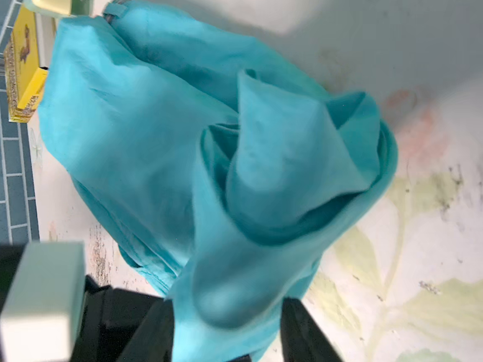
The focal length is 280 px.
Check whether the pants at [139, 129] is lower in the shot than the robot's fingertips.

No.

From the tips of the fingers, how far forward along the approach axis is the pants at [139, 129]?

Around 17.1 centimeters forward.

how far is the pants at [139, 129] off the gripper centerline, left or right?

Approximately 7.2 centimeters to the left.

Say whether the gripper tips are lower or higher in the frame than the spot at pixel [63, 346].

The gripper tips are higher in the frame.

